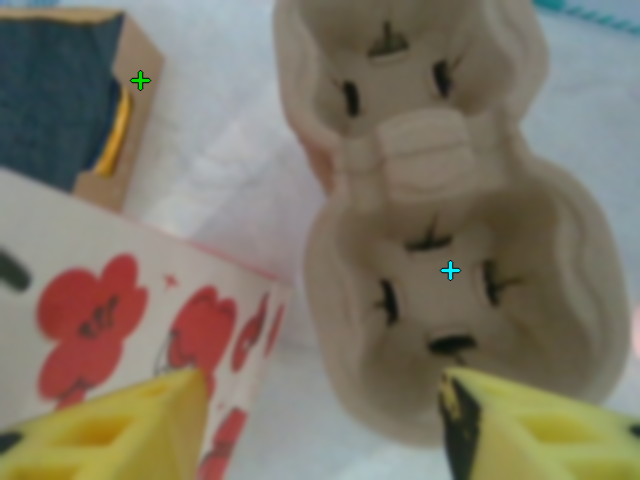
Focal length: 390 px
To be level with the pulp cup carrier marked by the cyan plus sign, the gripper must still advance 9 cm.
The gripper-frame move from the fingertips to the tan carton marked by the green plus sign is 16 cm left, 5 cm up and 31 cm forward.
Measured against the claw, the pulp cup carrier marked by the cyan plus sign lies right.
